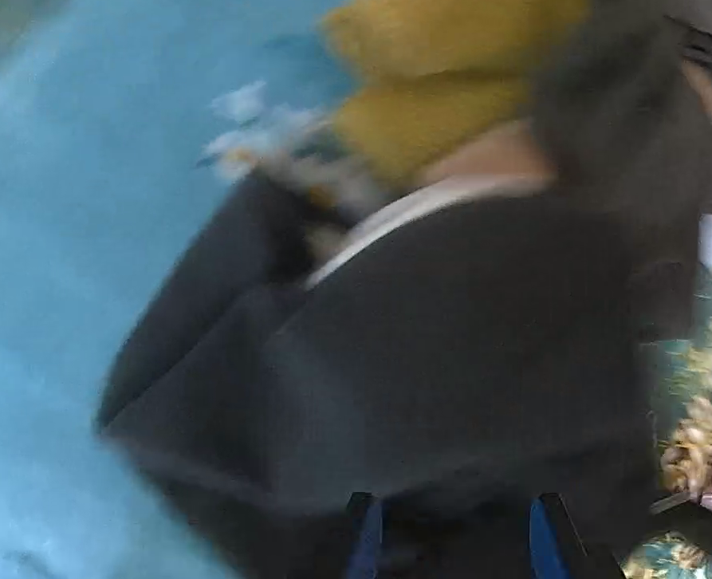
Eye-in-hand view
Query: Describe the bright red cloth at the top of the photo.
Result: The cloth at the top is mustard yellow, not red.
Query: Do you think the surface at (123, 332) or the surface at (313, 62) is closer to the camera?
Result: The surface at (123, 332).
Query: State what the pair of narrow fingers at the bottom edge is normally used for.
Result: Gripping and holding objects
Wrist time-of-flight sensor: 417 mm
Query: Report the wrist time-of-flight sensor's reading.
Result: The wrist time-of-flight sensor reads 417 mm.
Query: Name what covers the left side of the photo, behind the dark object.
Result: Light blue fabric
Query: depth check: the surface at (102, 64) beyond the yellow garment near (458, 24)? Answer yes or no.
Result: Yes.
